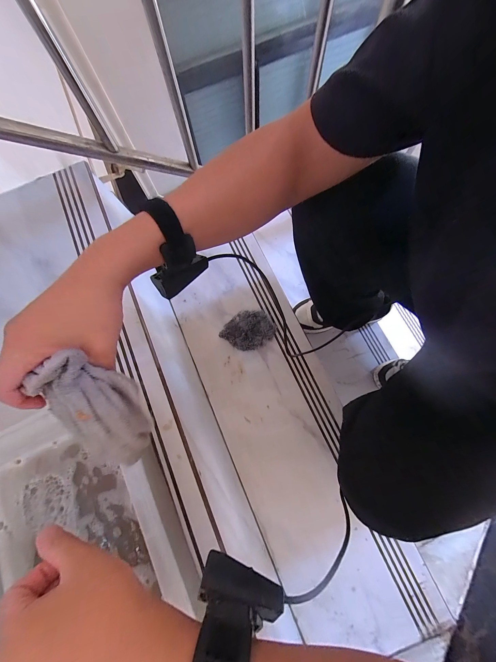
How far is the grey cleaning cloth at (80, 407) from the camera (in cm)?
22.0
